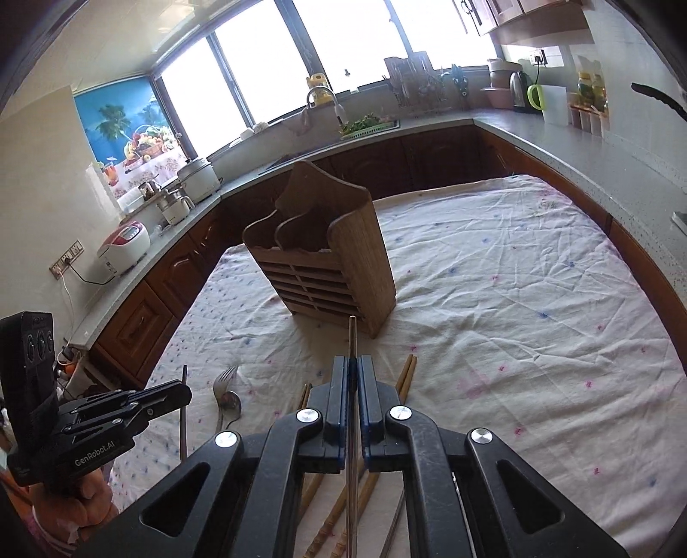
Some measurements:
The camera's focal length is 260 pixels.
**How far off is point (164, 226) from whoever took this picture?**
1394 millimetres

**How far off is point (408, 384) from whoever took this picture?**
230 millimetres

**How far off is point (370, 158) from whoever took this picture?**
1126 millimetres

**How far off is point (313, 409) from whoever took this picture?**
82 millimetres

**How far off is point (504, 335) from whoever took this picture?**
228 millimetres

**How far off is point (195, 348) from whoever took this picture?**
388 millimetres

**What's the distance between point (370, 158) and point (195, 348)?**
1102 millimetres

